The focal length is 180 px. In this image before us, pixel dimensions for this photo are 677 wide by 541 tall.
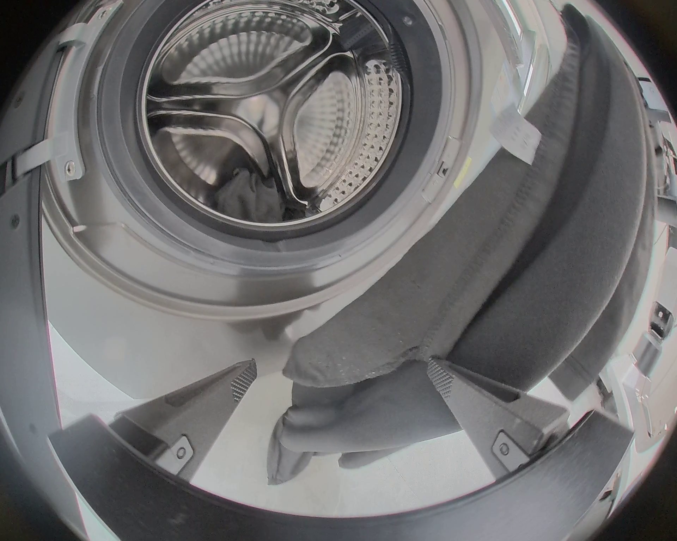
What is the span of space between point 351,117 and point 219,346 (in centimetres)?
55.5

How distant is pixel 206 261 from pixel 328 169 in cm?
42.0

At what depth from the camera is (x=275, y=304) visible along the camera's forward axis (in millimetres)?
219

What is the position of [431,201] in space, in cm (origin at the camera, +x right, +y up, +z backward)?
(14.5, 10.6, -25.4)

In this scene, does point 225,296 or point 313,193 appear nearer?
point 225,296

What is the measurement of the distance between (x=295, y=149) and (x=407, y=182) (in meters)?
0.290

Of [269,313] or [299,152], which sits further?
[299,152]

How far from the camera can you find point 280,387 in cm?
34.6

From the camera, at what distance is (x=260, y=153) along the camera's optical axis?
32.7 cm

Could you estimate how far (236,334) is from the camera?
0.688 ft

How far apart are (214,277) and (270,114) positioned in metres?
0.338

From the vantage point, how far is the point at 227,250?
150mm

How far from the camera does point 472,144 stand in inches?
8.18

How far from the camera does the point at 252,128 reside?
282 millimetres

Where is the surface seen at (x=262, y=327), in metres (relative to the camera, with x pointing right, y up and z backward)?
(-0.100, -0.077, -0.229)

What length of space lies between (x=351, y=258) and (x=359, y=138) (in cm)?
35.7

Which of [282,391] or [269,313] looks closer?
[269,313]

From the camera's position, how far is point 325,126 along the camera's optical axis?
378 millimetres

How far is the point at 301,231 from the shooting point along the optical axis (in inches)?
9.71

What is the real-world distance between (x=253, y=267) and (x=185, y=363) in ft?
0.616

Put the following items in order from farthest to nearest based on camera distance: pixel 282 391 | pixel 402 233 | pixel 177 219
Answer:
pixel 282 391, pixel 402 233, pixel 177 219

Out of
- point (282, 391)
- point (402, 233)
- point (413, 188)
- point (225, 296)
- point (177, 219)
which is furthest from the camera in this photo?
point (282, 391)

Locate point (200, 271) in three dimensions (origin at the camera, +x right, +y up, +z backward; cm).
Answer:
(-12.3, -0.1, -14.1)
